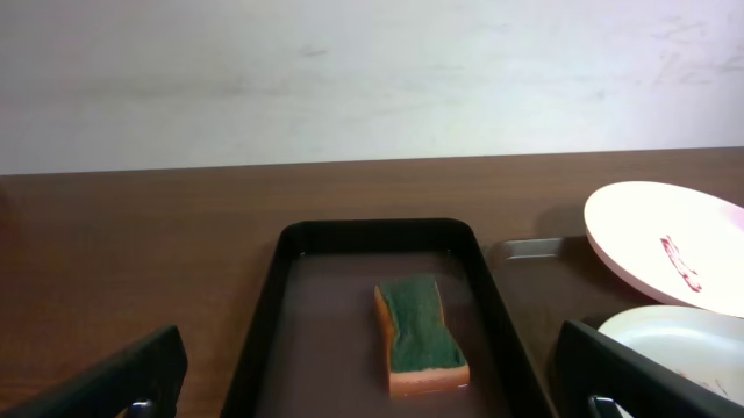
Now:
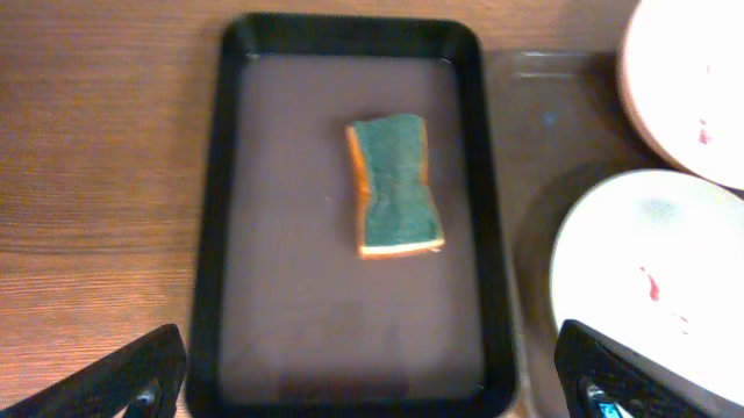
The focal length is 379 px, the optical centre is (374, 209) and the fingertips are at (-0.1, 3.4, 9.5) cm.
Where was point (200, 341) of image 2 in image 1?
out of view
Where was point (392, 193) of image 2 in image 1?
[414, 327]
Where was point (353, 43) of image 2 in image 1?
[379, 242]
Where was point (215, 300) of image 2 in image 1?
out of view
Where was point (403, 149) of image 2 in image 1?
[422, 295]
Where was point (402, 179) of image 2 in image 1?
[422, 316]
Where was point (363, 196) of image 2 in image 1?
[388, 337]
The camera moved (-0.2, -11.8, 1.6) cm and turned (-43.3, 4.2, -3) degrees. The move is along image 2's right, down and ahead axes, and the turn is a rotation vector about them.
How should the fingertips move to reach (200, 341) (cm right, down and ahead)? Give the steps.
Match in image 1: out of view, so can't triangulate
Depth ≈ 22.7 cm
Right of the camera = (x - centre x) × depth / focal length = (200 - 374) × 22.7 / 379 = -10.4 cm
Down from the camera = (y - centre y) × depth / focal length = (341 - 209) × 22.7 / 379 = 7.9 cm
Offset = (right, down, depth) - fingertips = (-10.4, 7.9, 22.7) - (-0.1, 3.4, 9.5) = (-10.3, 4.5, 13.2) cm
Between the fingers? no
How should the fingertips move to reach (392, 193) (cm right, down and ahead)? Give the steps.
Match in image 1: (414, 327)
Lens distortion: small
With the camera's turn undone = (414, 327) rotated by (43.3, -4.2, 3) degrees = (388, 26)
Disparity in y = 26 - 193 = -167 px
Pixels from centre = 26 - 209 = -183 px
Depth = (focal length × move down - pixels from centre × move ahead) / disparity = (379 × (-11.8) - (-183) × 1.6) / (-167) = (-4472.2 - (-292.8)) / (-167) = -4179.4 / (-167) = 25.0 cm
Right of the camera = (x - centre x) × depth / focal length = (392 - 374) × 25.0 / 379 = 1.2 cm
Down from the camera = (y - centre y) × depth / focal length = (193 - 209) × 25.0 / 379 = -1.1 cm
Offset = (right, down, depth) - fingertips = (1.2, -1.1, 25.0) - (-0.1, 3.4, 9.5) = (1.3, -4.5, 15.5) cm
Between the fingers? no
